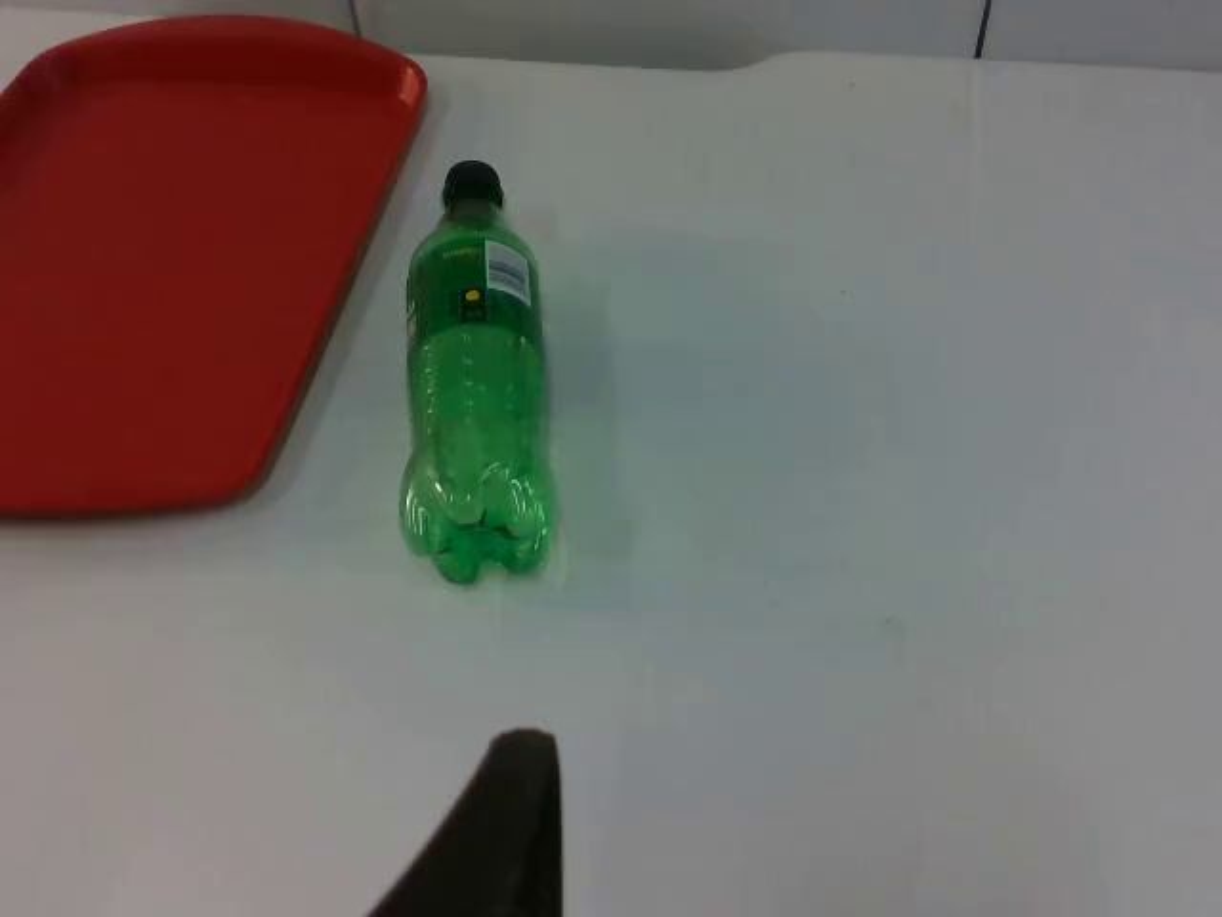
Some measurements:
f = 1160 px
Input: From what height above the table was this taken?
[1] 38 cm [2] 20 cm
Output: 1
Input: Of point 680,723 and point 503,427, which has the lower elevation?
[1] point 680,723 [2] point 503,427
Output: 1
